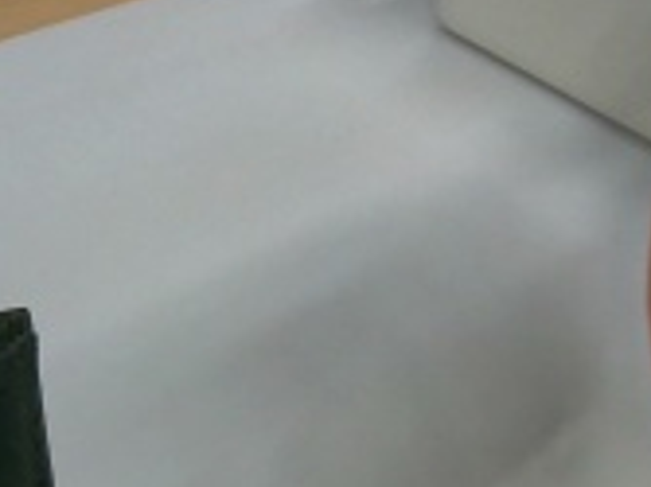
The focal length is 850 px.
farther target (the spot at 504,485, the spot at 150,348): The spot at 150,348
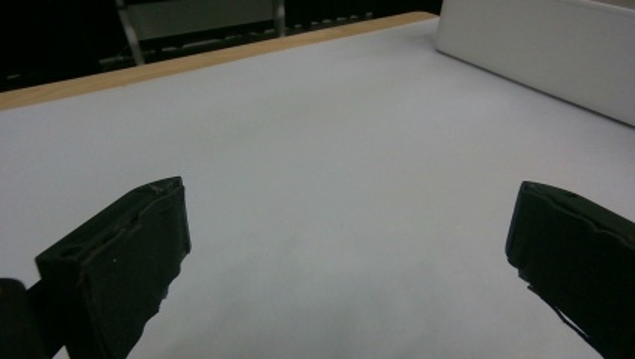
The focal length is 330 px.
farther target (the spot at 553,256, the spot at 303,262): The spot at 303,262
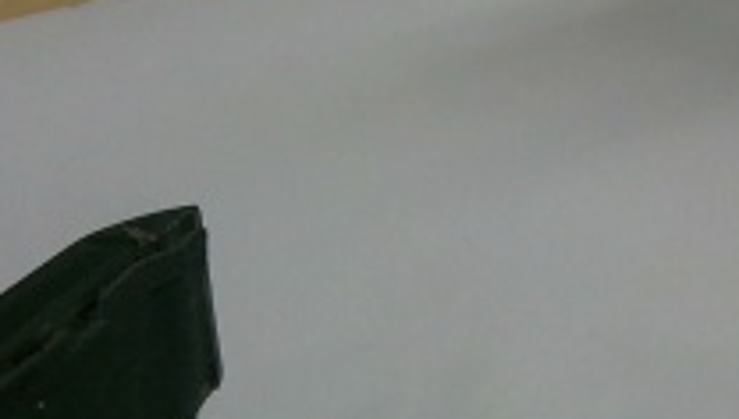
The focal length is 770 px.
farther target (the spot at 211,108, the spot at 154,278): The spot at 211,108
